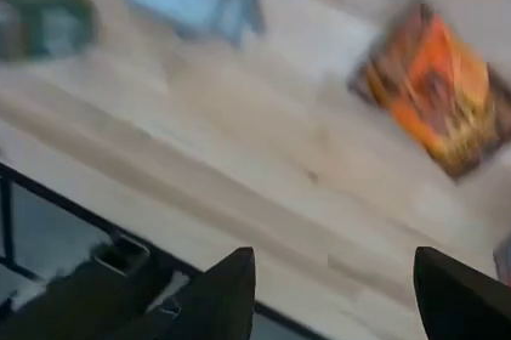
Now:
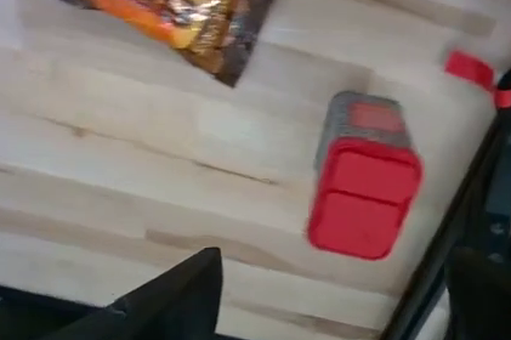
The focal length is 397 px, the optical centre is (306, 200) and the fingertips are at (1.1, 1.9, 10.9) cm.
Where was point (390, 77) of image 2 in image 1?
out of view
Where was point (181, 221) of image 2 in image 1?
[361, 258]
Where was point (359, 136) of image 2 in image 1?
out of view
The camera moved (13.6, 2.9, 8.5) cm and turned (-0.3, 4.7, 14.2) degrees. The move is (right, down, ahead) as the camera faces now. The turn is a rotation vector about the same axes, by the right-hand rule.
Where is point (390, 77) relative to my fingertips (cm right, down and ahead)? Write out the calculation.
Match in image 1: out of view, so can't triangulate
Depth ≈ 24.1 cm
Right of the camera = (x - centre x) × depth / focal length = (390 - 306) × 24.1 / 397 = 5.1 cm
Down from the camera = (y - centre y) × depth / focal length = (77 - 200) × 24.1 / 397 = -7.5 cm
Offset = (right, down, depth) - fingertips = (5.1, -7.5, 24.1) - (1.1, 1.9, 10.9) = (4.0, -9.4, 13.2) cm
If I closed now, would that point be between the fingertips? no
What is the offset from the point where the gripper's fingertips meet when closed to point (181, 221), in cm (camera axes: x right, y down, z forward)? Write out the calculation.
Match in image 1: (361, 258)
Lens distortion: small
Without the rotation = (361, 258) rotated by (0.3, -4.7, -14.2) degrees = (341, 244)
Parallax in x = 341 - 181 = 160 px
Pixels from centre = 341 - 306 = 35 px
Depth = (focal length × move right - pixels from centre × move ahead) / parallax = (397 × 13.6 - 35 × 8.5) / 160 = (5399.2 - 297.5) / 160 = 5101.7 / 160 = 31.9 cm
Right of the camera = (x - centre x) × depth / focal length = (181 - 306) × 31.9 / 397 = -10.0 cm
Down from the camera = (y - centre y) × depth / focal length = (221 - 200) × 31.9 / 397 = 1.7 cm
Offset = (right, down, depth) - fingertips = (-10.0, 1.7, 31.9) - (1.1, 1.9, 10.9) = (-11.1, -0.2, 21.0) cm
If I closed now, would that point be between the fingertips? no
